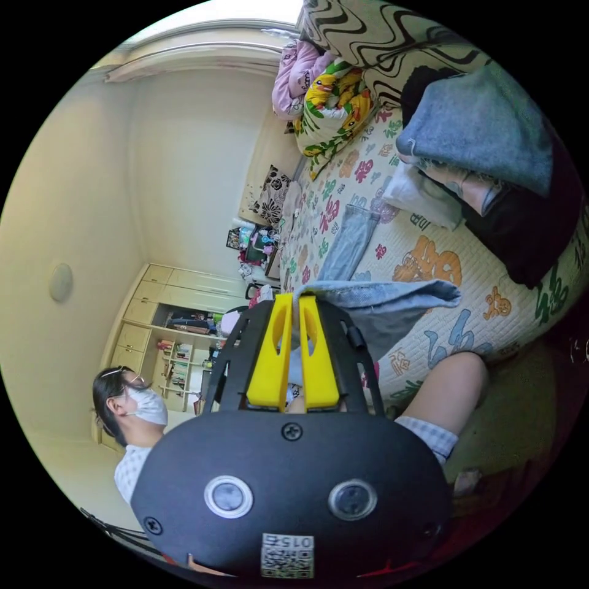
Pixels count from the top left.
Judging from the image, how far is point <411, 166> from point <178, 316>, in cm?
Close to 352.9 cm.
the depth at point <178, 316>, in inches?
109.6 in.
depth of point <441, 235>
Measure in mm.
I'd estimate 293 mm.
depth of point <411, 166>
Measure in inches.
Point <411, 166> sits about 10.3 in away.
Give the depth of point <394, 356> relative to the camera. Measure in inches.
Its depth is about 14.8 in.
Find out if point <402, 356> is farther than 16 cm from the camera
yes
